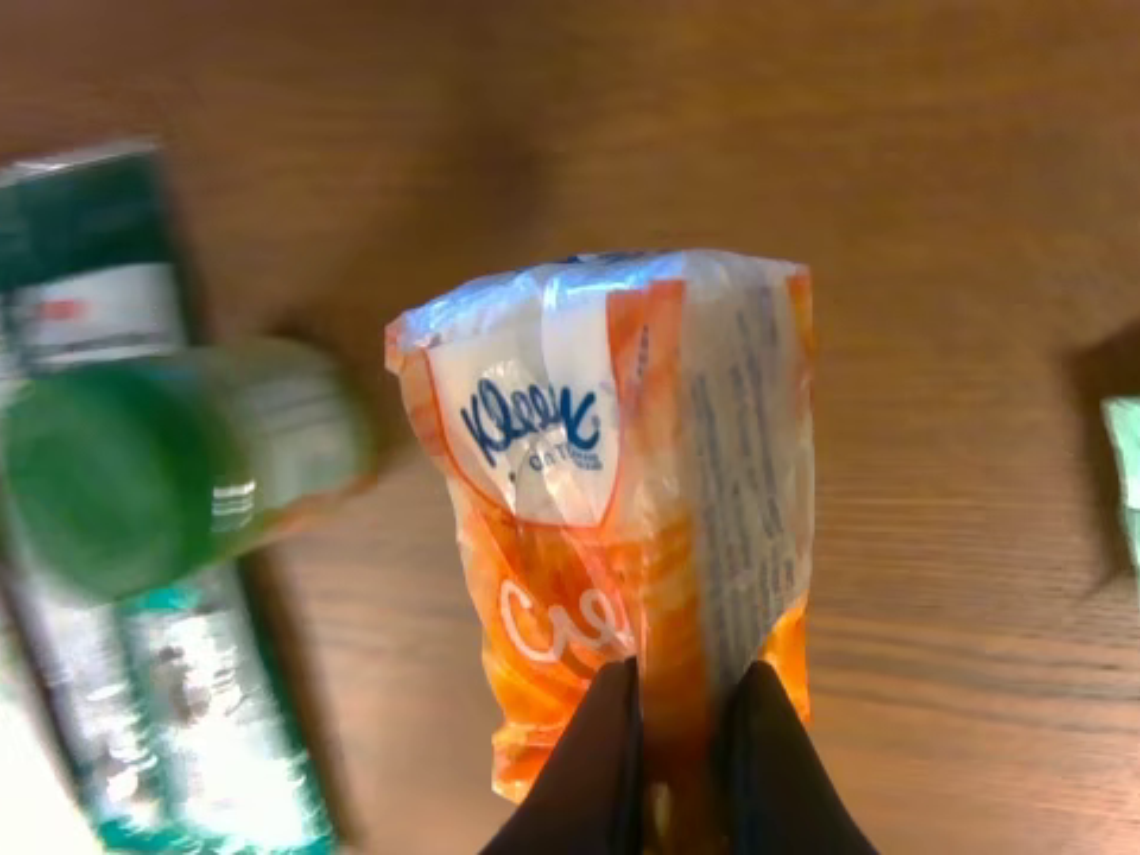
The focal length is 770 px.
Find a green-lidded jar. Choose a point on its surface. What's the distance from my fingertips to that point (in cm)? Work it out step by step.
Where the fingertips would meet: pixel (673, 708), depth: about 9.5 cm
Green-lidded jar: pixel (184, 450), depth: about 20.5 cm
Forward = object depth - fingertip depth = 20.5 - 9.5 = 11.0 cm
Right of the fingertips: about -13.1 cm
Down from the fingertips: about -2.8 cm
Straight-line distance = sqrt(forward^2 + right^2 + down^2) = sqrt(11.0^2 + (-13.1)^2 + (-2.8)^2) = 17.3 cm
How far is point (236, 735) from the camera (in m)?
0.308
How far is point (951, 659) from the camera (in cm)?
22.8
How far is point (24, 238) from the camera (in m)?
0.296
